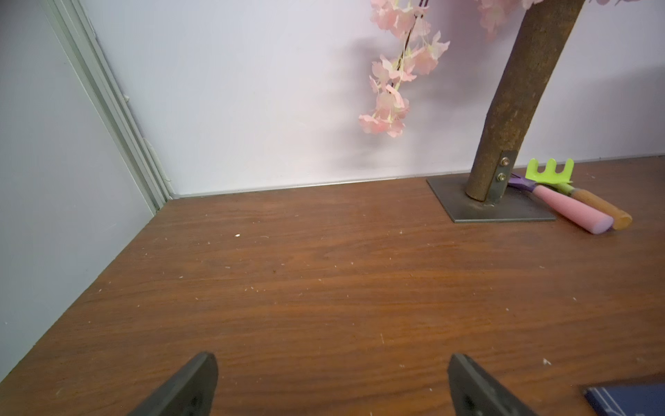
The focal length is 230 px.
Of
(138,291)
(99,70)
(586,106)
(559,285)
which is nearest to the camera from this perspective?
(559,285)

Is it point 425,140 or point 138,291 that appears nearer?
point 138,291

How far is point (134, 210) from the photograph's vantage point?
387mm

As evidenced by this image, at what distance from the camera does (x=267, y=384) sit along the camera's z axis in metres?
0.19

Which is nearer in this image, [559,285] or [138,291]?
[559,285]

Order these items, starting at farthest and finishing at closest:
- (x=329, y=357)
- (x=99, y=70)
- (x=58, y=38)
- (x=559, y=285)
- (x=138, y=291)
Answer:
(x=99, y=70) → (x=58, y=38) → (x=138, y=291) → (x=559, y=285) → (x=329, y=357)

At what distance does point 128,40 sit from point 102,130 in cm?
13.8

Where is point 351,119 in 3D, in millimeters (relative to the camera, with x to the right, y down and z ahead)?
(38, -181, 455)

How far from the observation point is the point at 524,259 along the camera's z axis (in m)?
0.27

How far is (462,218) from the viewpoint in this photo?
0.33 metres

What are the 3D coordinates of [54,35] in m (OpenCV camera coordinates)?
(-0.358, -0.221, 0.301)

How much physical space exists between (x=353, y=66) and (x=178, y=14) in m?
0.28

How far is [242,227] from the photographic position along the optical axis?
0.36m

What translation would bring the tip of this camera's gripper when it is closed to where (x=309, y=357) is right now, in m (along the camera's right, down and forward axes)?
(-0.019, 0.061, 0.106)

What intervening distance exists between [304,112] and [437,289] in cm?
36.7

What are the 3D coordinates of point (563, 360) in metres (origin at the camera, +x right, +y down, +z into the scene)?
(0.185, 0.106, 0.185)

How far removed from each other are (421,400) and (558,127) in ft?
1.99

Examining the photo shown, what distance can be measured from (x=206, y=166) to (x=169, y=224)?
14.5cm

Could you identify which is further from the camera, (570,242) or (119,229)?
(119,229)

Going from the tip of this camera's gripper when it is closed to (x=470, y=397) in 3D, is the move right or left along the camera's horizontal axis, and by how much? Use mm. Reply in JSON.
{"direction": "right", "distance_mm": 45}

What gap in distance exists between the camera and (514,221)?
1.062ft

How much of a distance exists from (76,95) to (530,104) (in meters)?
0.61

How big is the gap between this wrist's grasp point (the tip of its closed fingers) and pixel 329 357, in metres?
0.12

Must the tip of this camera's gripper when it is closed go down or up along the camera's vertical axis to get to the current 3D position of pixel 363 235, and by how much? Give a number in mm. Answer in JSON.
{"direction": "up", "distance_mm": 28}

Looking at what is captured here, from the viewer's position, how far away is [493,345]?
0.20m

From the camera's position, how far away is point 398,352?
198 millimetres

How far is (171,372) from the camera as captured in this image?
0.20 m
